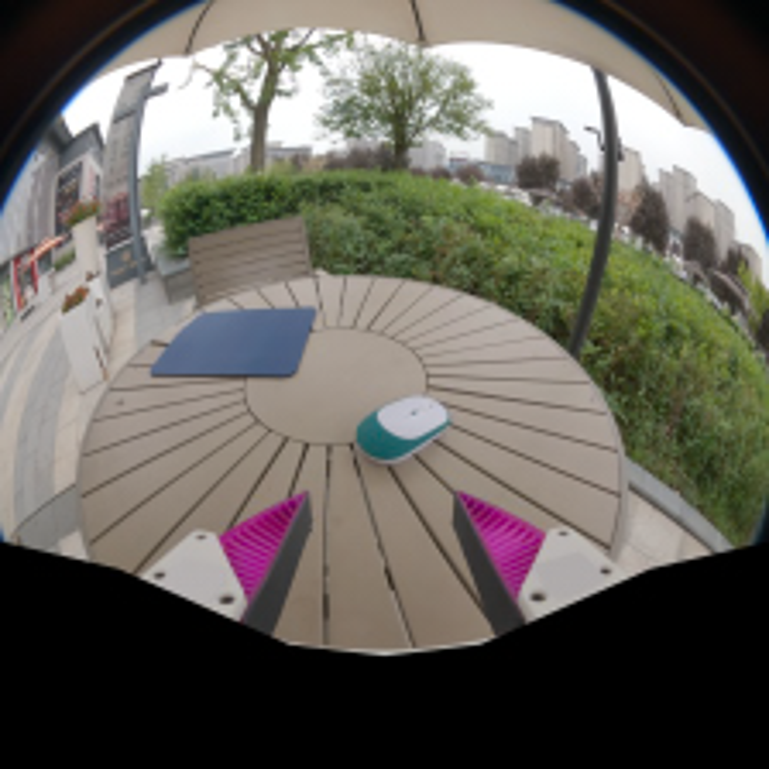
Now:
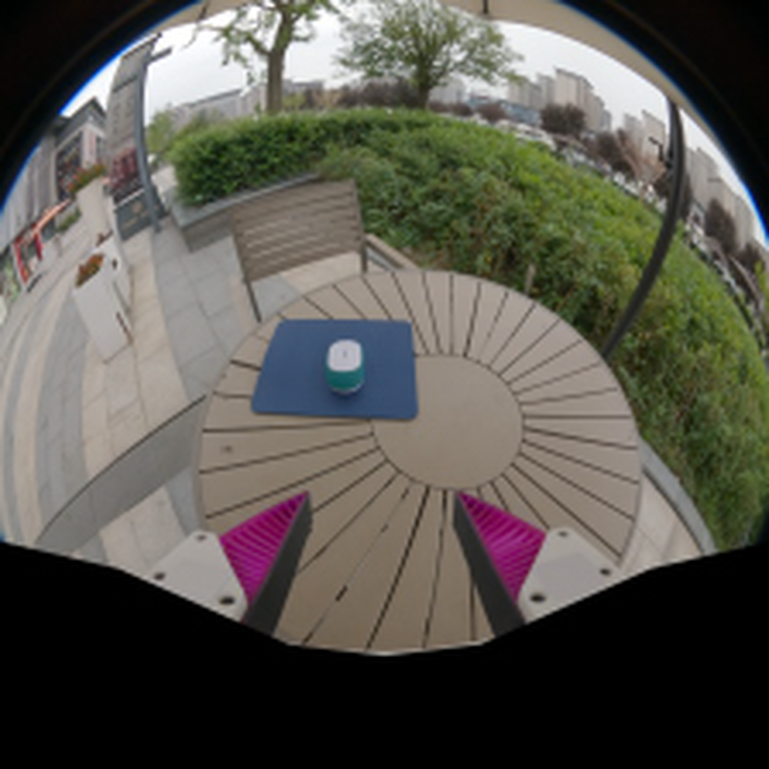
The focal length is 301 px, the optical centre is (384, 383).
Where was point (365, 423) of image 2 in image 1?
[240, 381]
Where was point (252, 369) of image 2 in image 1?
[163, 346]
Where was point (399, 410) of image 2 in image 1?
[278, 369]
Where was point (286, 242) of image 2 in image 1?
[237, 273]
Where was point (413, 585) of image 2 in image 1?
hidden
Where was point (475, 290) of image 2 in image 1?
[397, 286]
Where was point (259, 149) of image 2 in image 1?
[238, 206]
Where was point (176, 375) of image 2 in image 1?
hidden
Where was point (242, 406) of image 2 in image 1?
[144, 372]
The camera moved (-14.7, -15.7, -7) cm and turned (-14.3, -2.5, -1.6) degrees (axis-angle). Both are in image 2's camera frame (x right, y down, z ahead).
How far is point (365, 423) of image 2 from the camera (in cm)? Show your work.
In image 1: (240, 381)
Lens distortion: too large to triangulate
Estimated depth ≈ 43.2 cm
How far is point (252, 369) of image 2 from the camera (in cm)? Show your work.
In image 1: (163, 346)
Lens distortion: too large to triangulate
Estimated depth ≈ 48.5 cm
